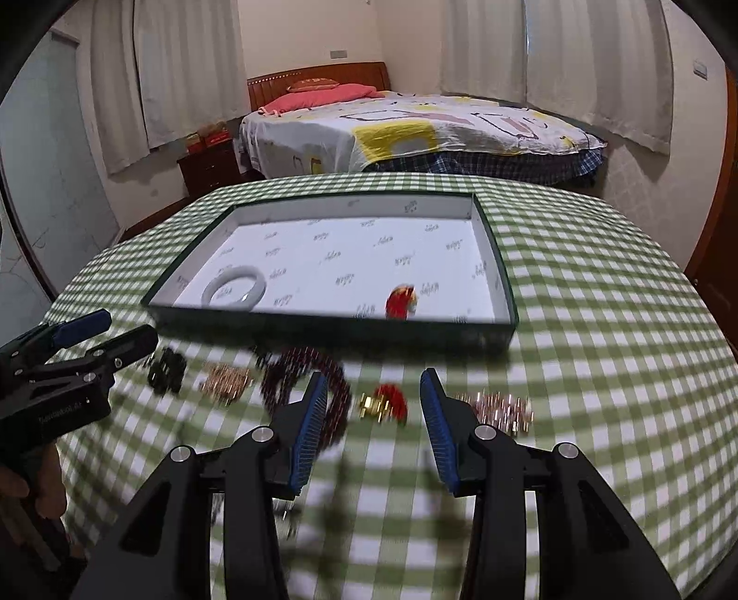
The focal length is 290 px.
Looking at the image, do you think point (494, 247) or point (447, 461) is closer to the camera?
point (447, 461)

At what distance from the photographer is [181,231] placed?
41.7cm

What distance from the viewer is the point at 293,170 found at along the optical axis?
3.130 ft

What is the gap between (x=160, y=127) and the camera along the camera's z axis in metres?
1.485

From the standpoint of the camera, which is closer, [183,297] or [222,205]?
[183,297]

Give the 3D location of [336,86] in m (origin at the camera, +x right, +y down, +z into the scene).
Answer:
(-0.266, -1.708, 1.805)

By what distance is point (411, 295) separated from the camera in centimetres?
22.0

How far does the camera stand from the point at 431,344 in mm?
184

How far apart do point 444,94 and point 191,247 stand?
226.9 centimetres

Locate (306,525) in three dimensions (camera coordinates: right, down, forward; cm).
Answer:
(-3.4, 11.9, 11.4)

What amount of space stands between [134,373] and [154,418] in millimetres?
66

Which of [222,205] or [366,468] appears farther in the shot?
[222,205]

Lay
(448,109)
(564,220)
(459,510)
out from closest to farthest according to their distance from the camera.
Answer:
(459,510) < (564,220) < (448,109)

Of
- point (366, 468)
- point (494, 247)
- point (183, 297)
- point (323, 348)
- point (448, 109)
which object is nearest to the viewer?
point (366, 468)

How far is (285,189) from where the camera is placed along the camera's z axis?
531 mm

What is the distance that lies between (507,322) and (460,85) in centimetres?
217.7

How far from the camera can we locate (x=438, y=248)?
0.283 m

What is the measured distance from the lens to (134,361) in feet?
0.391

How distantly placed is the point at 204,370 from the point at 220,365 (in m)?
0.016

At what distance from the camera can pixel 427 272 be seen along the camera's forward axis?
257 mm

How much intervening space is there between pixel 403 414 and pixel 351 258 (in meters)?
0.171

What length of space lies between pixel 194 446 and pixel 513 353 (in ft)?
0.766

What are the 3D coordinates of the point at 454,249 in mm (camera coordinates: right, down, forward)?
(88, -52, 280)
